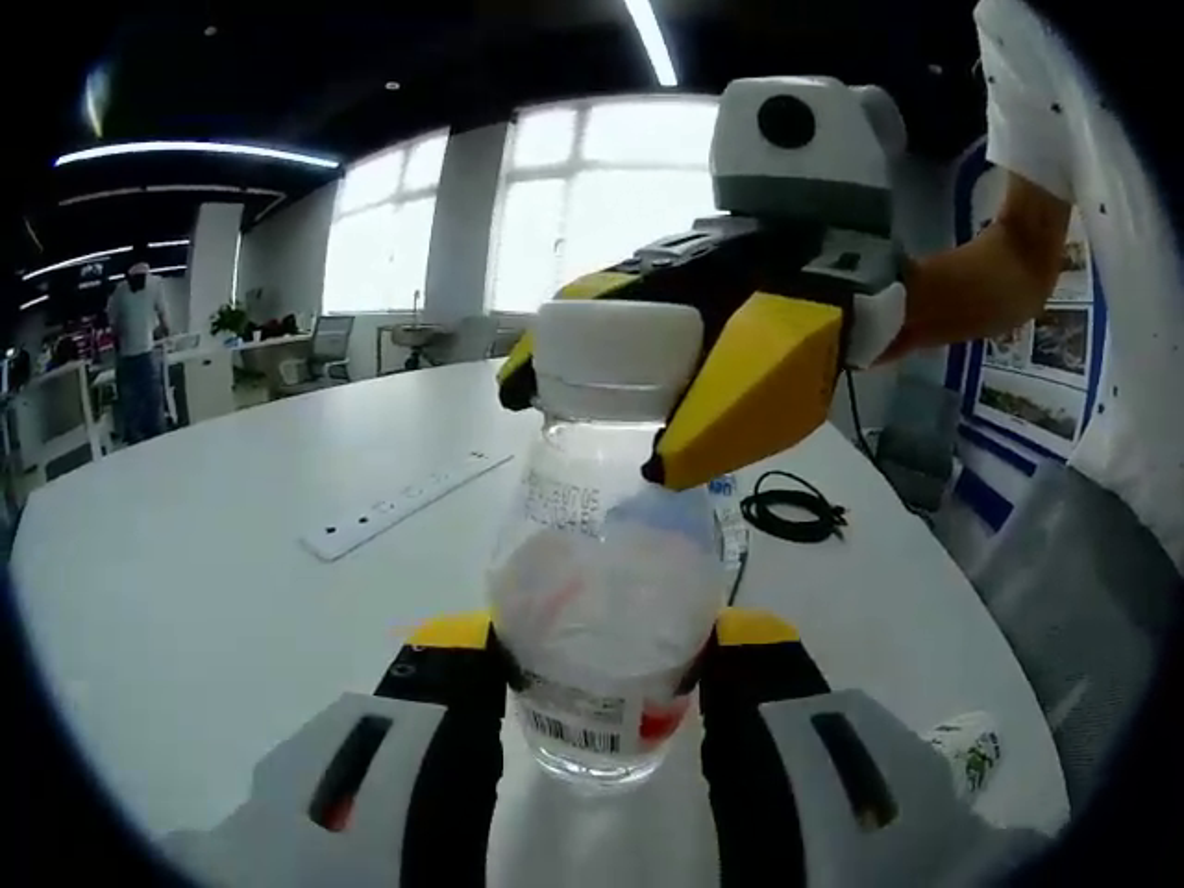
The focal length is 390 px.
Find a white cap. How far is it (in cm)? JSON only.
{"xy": [604, 357], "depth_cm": 6.8}
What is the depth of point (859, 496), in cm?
46.6
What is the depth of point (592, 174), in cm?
232.7
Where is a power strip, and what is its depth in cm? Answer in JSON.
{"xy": [407, 504], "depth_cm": 34.3}
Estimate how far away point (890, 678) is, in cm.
16.9
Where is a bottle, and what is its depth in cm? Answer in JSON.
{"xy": [604, 592], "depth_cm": 7.1}
